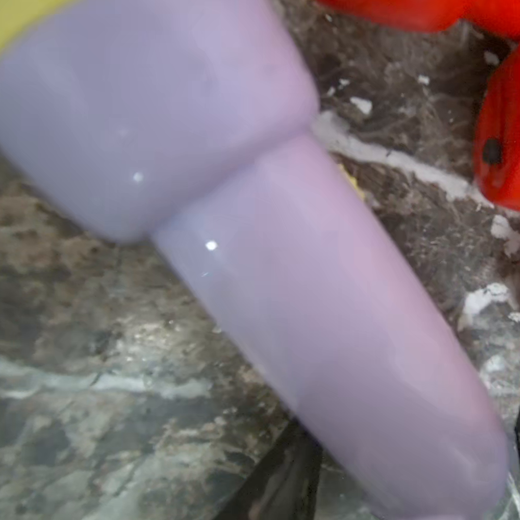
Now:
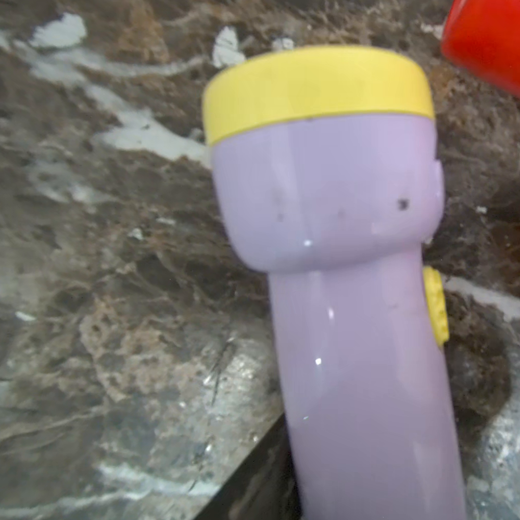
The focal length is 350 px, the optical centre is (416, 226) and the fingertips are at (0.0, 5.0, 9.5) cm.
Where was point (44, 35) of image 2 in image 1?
out of view
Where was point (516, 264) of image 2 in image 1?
[459, 141]
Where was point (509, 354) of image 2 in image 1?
[451, 235]
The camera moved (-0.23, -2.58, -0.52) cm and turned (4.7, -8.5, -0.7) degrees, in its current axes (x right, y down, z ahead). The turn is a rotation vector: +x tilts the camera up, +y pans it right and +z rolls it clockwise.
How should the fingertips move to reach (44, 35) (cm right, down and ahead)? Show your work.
In image 1: out of view, so can't triangulate
Depth ≈ 8.7 cm
Right of the camera ≈ -9.2 cm
Down from the camera ≈ -4.4 cm
Offset = (right, down, depth) − fingertips = (-9.2, -4.4, 8.7) − (0.0, 5.0, 9.5) = (-9.2, -9.4, -0.8) cm
Between the fingers? no
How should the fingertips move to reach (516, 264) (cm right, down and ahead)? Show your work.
In image 1: (459, 141)
Lens distortion: small
Corrected for the turn = (459, 141) rotated by (-4.7, 8.5, 0.7) degrees = (513, 170)
Parallax in y = 170 − 264 = -94 px
Pixels from centre = 170 − 226 = -56 px
Depth = (focal length × move down − pixels from centre × move ahead) / parallax = (350 × (-2.58) − (-56) × (-0.52)) / (-94) = (-903 − 29.12) / (-94) = -932.12 / (-94) = 9.9 cm
Right of the camera = (x − centre x) × depth / focal length = (516 − 416) × 9.9 / 350 = 2.8 cm
Down from the camera = (y − centre y) × depth / focal length = (264 − 226) × 9.9 / 350 = 1.1 cm
Offset = (right, down, depth) − fingertips = (2.8, 1.1, 9.9) − (0.0, 5.0, 9.5) = (2.8, -3.9, 0.4) cm
Between the fingers? no
